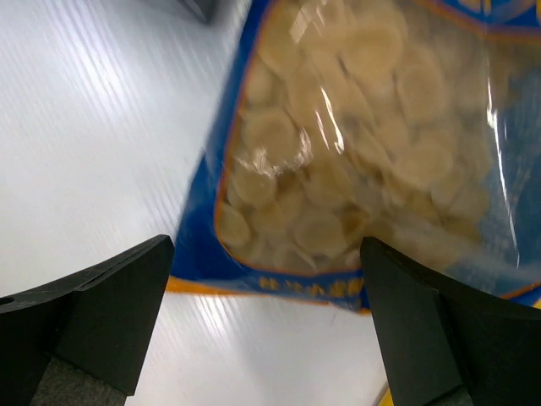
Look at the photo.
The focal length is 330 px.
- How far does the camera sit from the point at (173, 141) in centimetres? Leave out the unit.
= 17.9
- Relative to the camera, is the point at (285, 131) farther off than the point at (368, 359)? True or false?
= False.
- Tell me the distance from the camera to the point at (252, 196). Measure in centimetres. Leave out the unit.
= 14.4
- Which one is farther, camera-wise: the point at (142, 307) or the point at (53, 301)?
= point at (142, 307)
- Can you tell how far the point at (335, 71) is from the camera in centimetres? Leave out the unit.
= 12.8
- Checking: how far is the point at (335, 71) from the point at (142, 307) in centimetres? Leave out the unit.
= 11.3
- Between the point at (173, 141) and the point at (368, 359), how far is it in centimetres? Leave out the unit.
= 19.5
